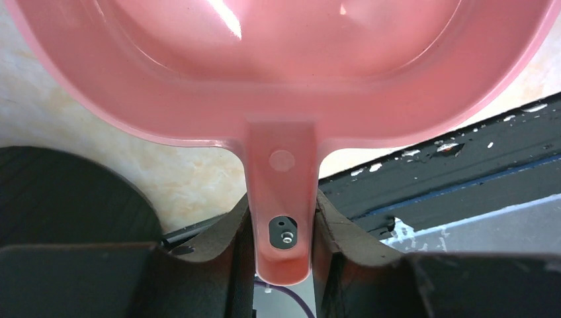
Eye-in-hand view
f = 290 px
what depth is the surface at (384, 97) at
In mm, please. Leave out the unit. 107
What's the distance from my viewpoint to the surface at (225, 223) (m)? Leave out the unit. 0.099
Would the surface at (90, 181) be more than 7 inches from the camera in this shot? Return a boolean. True
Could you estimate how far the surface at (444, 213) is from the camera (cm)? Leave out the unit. 29.2
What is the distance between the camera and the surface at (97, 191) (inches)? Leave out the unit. 9.4
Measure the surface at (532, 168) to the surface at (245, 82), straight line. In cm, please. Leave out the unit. 27.3
